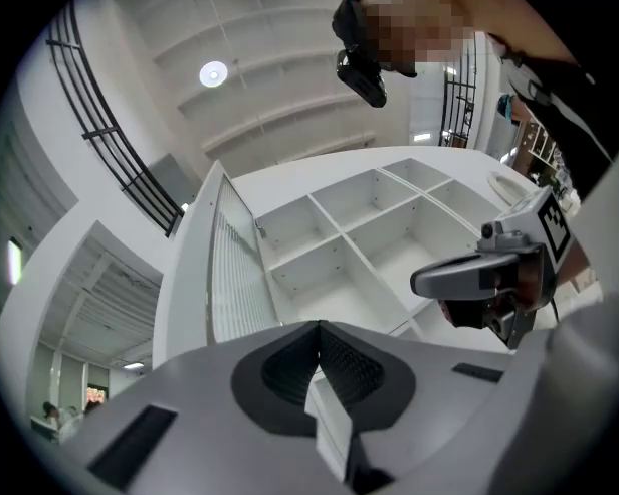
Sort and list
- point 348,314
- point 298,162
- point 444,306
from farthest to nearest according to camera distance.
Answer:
1. point 298,162
2. point 348,314
3. point 444,306

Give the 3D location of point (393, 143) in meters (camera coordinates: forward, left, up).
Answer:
(4.128, -2.830, 3.567)

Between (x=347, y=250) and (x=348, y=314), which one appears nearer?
(x=347, y=250)

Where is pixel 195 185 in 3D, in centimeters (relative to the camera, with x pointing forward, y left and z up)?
(281.8, 256.8, 138.3)

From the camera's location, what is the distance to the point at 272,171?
1.722 m

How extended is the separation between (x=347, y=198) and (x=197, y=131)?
4.596 meters

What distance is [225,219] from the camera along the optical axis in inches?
13.37

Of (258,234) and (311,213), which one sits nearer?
(258,234)

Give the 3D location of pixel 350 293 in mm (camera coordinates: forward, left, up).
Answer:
(613, -172, -195)

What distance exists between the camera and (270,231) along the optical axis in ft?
2.520

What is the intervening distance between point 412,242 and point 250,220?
2.514ft

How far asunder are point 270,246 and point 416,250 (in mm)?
759

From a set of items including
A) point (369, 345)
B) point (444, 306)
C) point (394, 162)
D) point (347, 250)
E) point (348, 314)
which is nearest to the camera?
point (369, 345)

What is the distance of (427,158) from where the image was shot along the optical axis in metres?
1.191

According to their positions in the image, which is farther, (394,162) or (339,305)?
(394,162)

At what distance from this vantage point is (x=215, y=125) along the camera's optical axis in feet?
9.571

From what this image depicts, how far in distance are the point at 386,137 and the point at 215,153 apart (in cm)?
542.0

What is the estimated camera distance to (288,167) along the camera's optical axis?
1.674 m

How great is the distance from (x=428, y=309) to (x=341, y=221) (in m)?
0.635

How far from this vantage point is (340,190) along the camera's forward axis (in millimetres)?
756

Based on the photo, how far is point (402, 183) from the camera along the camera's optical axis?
1.973 ft

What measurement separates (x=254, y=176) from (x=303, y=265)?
1.724 m

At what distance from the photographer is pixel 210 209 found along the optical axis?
278 mm
